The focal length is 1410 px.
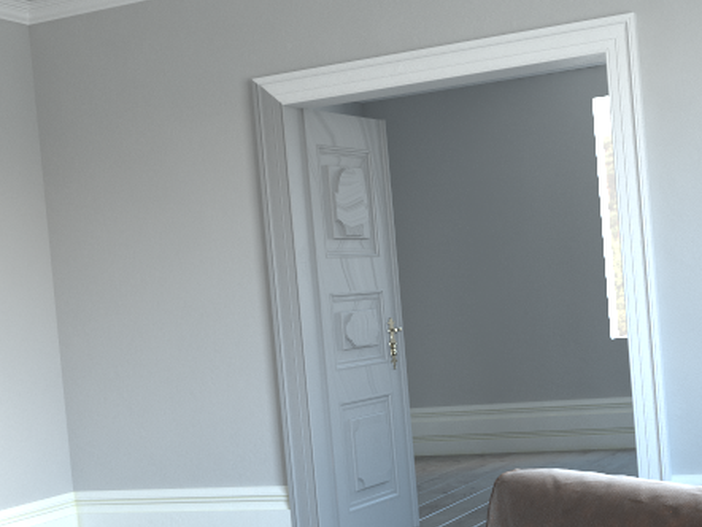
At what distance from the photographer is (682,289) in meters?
5.65

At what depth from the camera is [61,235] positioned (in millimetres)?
6877

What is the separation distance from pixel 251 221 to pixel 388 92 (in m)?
0.84

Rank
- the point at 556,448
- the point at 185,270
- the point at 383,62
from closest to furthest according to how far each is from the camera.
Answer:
the point at 383,62, the point at 185,270, the point at 556,448

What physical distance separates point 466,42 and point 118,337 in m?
2.18

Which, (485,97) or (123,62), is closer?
(123,62)

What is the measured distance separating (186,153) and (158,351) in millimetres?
944

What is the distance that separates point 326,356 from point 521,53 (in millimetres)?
1631

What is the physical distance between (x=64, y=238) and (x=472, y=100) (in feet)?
13.8

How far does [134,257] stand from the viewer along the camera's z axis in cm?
671

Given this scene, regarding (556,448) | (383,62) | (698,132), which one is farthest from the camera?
(556,448)

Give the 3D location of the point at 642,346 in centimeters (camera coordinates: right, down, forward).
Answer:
(117, 34, 569)

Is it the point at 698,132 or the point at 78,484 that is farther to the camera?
the point at 78,484

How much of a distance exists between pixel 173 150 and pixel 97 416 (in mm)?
1351

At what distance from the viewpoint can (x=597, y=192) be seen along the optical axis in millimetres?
9889

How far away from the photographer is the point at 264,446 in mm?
6425

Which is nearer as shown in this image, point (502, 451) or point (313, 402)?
point (313, 402)

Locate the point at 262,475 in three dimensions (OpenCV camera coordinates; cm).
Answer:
(-41, 98, 643)

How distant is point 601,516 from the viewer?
7.77 ft

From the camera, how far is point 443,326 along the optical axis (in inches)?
408

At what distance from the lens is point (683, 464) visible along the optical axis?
5.64 metres

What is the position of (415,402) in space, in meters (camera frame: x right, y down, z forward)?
(0.48, 1.04, 10.45)

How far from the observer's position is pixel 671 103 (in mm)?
5668
